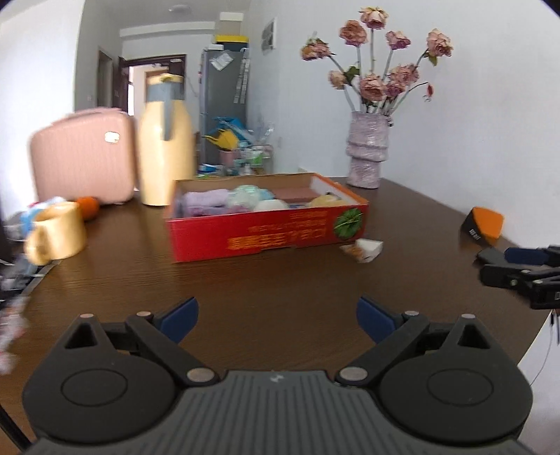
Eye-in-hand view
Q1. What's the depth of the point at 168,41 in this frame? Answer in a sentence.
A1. The distance between the lens and the point at 168,41 is 333.8 cm.

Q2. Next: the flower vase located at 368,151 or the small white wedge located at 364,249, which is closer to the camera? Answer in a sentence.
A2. When the flower vase located at 368,151 and the small white wedge located at 364,249 are compared by distance to the camera, the closer is the small white wedge.

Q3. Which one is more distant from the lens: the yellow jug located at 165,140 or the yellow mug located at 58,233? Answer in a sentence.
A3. Measured from the camera, the farther of the yellow jug located at 165,140 and the yellow mug located at 58,233 is the yellow jug.

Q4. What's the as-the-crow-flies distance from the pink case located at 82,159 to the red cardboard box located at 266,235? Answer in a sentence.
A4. The distance from the pink case located at 82,159 to the red cardboard box located at 266,235 is 49.4 cm.

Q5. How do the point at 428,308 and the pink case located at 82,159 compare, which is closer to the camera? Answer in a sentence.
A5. The point at 428,308 and the pink case located at 82,159 differ in depth, and the closer of them is the point at 428,308.

